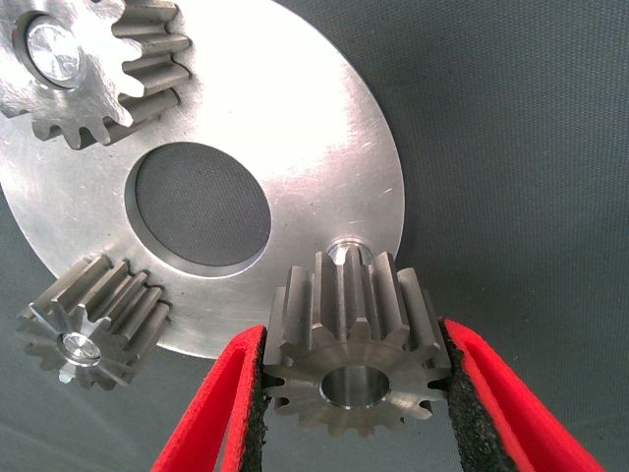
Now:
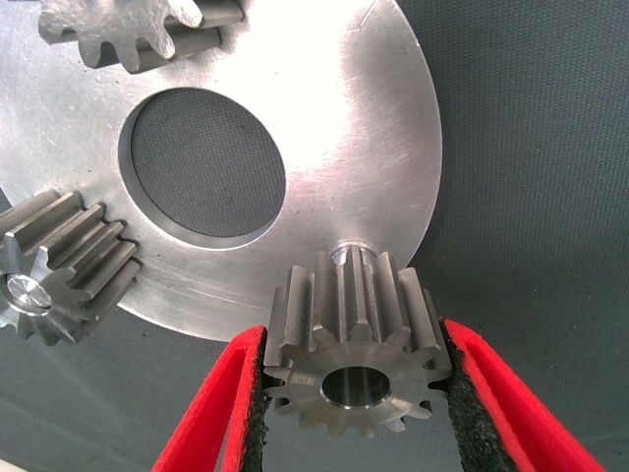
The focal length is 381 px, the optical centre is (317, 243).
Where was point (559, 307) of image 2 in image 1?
[499, 297]
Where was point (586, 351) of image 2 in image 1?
[534, 335]
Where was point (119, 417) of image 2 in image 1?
[128, 440]
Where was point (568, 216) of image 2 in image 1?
[486, 216]
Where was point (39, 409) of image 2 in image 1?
[56, 440]
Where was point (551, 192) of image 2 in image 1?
[465, 196]
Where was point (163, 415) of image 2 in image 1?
hidden
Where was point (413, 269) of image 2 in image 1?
on the gripper
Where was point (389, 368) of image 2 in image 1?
on the gripper
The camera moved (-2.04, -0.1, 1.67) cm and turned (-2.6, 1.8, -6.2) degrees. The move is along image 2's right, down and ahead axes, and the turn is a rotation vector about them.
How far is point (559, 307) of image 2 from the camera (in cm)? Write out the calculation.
Match in image 1: (499, 297)
Lens distortion: small
With the camera's turn undone = (499, 297) rotated by (2.6, -1.8, 6.2) degrees = (478, 297)
Shift in x = 478 - 559 = -81 px
Pixels from centre = 478 - 317 = 161 px
Depth = (focal length * move right - pixels from centre * move ahead) / shift = (381 * (-2.04) - 161 * 1.67) / (-81) = (-777.24 - 268.87) / (-81) = -1046.11 / (-81) = 12.9 cm
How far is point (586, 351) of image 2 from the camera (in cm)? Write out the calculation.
Match in image 1: (534, 335)
Lens distortion: small
With the camera's turn undone = (534, 335) rotated by (2.6, -1.8, 6.2) degrees = (506, 337)
Shift in x = 506 - 586 = -80 px
Pixels from centre = 506 - 317 = 189 px
Depth = (focal length * move right - pixels from centre * move ahead) / shift = (381 * (-2.04) - 189 * 1.67) / (-80) = (-777.24 - 315.63) / (-80) = -1092.87 / (-80) = 13.7 cm
